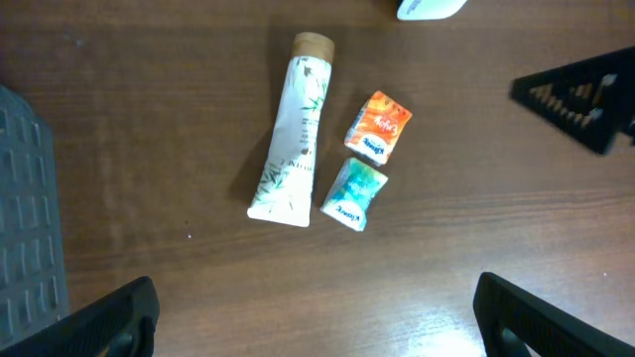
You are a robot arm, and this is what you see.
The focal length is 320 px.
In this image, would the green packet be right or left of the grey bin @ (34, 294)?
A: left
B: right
B
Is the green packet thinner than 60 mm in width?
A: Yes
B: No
A
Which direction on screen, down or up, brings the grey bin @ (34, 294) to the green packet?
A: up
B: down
A
